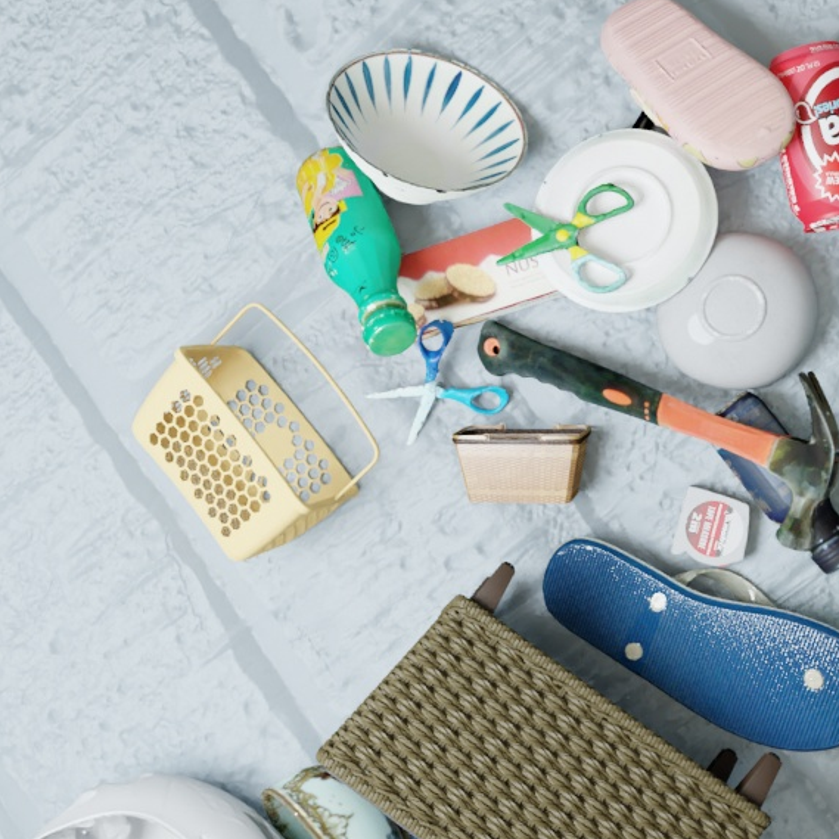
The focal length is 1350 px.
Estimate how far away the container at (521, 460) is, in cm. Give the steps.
Edges: (456, 452), (586, 451)
Physical size ≈ 11.2 cm
Size in pixels = √((586 − 456)² + (452 − 451)²) = 130 px
Depth = focal length × physical size / size in pixels = 1350 × 11.2 / 130 = 116.3 cm
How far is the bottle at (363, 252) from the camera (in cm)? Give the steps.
Edges: (321, 149), (400, 353)
Physical size ≈ 18.8 cm
Size in pixels = √((400 − 321)² + (353 − 149)²) = 219 px
Depth = focal length × physical size / size in pixels = 1350 × 18.8 / 219 = 115.9 cm
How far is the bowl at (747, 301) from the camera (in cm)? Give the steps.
Edges: (656, 310), (817, 310)
Physical size ≈ 13.3 cm
Size in pixels = 817 − 656 = 161 px
Depth = focal length × physical size / size in pixels = 1350 × 13.3 / 161 = 111.5 cm
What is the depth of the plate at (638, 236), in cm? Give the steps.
Edges: (530, 208), (718, 208)
Physical size ≈ 15.6 cm
Size in pixels = 718 − 530 = 188 px
Depth = focal length × physical size / size in pixels = 1350 × 15.6 / 188 = 112.0 cm
